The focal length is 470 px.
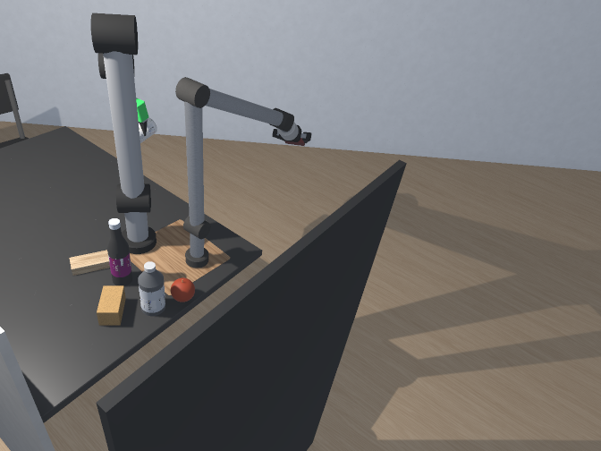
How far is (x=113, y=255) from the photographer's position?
129.8cm

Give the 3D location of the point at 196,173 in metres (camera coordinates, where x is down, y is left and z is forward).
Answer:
(-0.144, 0.287, 1.261)

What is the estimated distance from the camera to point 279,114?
1.442 m

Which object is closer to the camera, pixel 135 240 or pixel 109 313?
pixel 109 313

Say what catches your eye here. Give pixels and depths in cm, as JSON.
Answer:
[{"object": "block", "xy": [89, 262], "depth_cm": 139.6}, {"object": "bottle", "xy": [151, 290], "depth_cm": 124.6}, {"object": "box", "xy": [111, 305], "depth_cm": 125.2}]

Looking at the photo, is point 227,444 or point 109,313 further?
point 109,313

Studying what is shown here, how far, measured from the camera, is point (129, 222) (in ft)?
4.709

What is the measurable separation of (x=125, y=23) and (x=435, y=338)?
7.147 feet

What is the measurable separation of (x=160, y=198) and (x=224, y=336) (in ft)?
3.650

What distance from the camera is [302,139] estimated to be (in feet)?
5.425

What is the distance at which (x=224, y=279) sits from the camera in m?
1.474

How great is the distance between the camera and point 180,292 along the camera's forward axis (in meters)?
1.326

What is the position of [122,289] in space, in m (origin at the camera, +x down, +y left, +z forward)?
(0.183, 0.509, 1.302)

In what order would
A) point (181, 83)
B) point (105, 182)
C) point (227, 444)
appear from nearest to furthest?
point (227, 444)
point (181, 83)
point (105, 182)

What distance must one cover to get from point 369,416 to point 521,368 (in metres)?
0.912

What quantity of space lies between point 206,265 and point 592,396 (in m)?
2.127

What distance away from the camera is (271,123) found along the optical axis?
4.690 ft

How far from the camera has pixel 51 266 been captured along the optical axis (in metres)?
1.399
